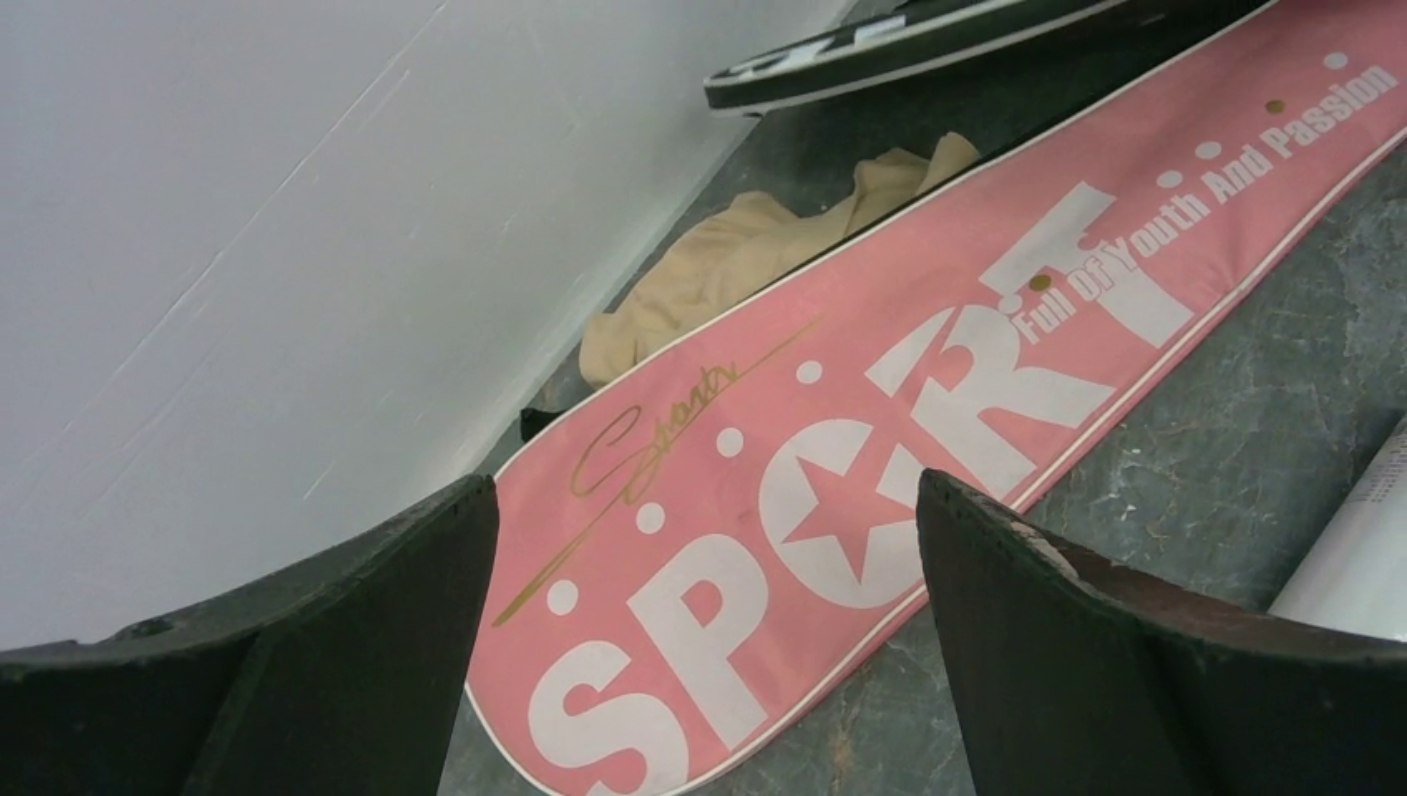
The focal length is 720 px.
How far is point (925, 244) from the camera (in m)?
0.442
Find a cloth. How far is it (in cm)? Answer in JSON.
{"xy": [749, 241], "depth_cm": 50.6}
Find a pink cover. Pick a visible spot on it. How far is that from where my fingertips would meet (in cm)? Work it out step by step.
Where the fingertips would meet: at (705, 490), depth ≈ 14.9 cm
Pink cover: at (710, 579), depth ≈ 40.5 cm
Forward = object depth - fingertip depth = 40.5 - 14.9 = 25.6 cm
Right of the fingertips ≈ 0.0 cm
Down from the fingertips ≈ 8.2 cm
Total distance = sqrt(forward^2 + right^2 + down^2) = sqrt(25.6^2 + 0.0^2 + 8.2^2) = 26.9 cm
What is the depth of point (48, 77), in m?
0.361
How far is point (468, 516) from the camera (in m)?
0.130
